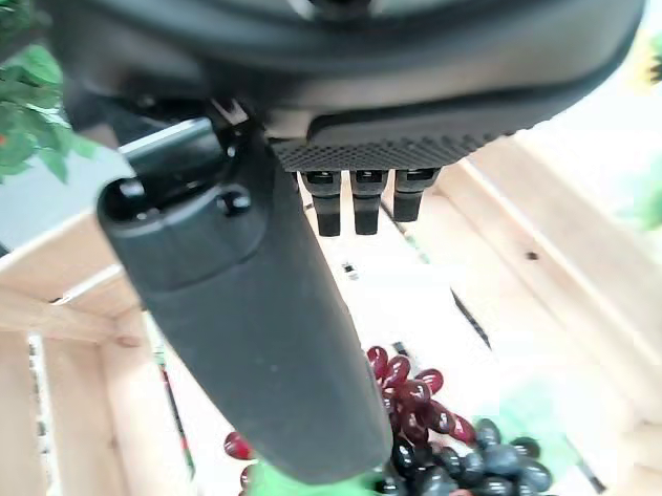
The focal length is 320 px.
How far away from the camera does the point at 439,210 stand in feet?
1.00

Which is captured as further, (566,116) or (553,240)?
(566,116)

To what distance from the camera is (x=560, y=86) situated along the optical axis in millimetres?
54

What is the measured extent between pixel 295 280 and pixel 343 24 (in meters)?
0.04

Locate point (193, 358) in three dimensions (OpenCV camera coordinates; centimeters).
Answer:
(-3.0, 2.4, 6.8)

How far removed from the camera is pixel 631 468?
20.8 centimetres

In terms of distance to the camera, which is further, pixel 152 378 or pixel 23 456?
pixel 152 378

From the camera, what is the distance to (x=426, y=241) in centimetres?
30.7

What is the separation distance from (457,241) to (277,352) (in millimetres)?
264

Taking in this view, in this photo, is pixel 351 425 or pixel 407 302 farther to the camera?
pixel 407 302

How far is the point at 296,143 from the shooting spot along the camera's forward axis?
67 mm

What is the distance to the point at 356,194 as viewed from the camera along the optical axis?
0.504 ft

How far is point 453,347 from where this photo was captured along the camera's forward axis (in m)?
0.27

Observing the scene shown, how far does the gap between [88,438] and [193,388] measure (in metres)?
0.09

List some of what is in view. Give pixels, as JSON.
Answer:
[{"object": "grapes", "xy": [427, 415]}]

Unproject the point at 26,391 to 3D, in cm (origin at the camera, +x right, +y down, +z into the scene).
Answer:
(-24.3, 11.5, 24.1)

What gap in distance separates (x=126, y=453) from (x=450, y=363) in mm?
292

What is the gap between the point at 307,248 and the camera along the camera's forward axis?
6.8 cm
